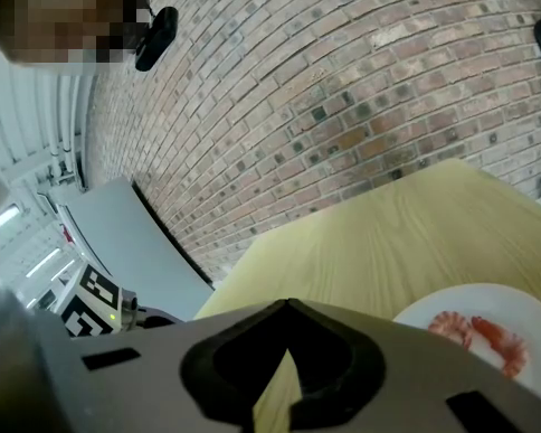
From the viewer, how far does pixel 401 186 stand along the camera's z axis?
298mm

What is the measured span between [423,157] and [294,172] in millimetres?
459

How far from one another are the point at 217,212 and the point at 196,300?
2.786ft

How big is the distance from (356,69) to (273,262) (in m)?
0.593

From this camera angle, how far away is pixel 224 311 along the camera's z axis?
30.1cm

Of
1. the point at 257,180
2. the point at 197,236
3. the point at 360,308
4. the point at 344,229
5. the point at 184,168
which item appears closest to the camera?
the point at 360,308

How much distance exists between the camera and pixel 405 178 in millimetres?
315

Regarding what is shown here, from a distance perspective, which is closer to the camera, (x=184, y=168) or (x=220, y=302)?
(x=220, y=302)

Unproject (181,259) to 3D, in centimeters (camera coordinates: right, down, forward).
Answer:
(-73.1, 34.6, 129.4)

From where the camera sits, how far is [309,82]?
0.444m

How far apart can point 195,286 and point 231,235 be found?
699 mm

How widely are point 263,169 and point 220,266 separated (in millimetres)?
884

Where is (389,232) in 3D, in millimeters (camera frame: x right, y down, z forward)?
(181, 25, 220)

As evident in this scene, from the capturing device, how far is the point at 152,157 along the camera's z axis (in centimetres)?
94.6

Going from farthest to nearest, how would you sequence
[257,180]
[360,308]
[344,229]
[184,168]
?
[184,168] > [257,180] > [344,229] > [360,308]

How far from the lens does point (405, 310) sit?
4.27 inches

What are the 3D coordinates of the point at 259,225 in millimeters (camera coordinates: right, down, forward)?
(-54, 45, 850)

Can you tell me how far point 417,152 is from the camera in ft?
1.326

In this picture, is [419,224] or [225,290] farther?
[225,290]

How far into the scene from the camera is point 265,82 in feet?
1.625

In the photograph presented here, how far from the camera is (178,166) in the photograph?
881 mm

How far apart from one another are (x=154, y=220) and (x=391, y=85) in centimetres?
171.6

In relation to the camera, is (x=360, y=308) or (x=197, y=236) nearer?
(x=360, y=308)
